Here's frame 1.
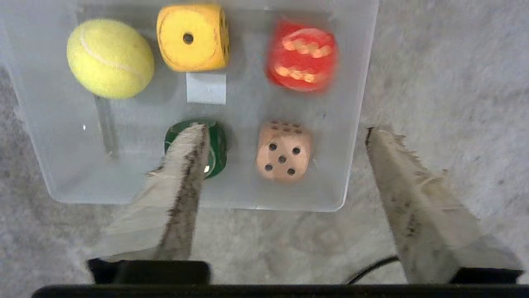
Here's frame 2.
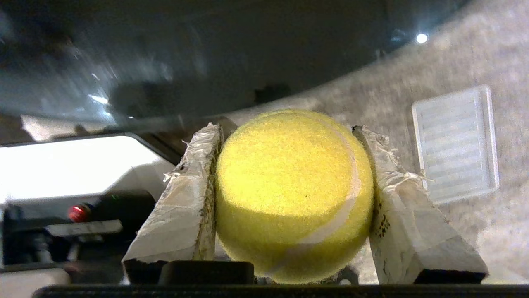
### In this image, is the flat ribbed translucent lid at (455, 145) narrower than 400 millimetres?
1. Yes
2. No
1

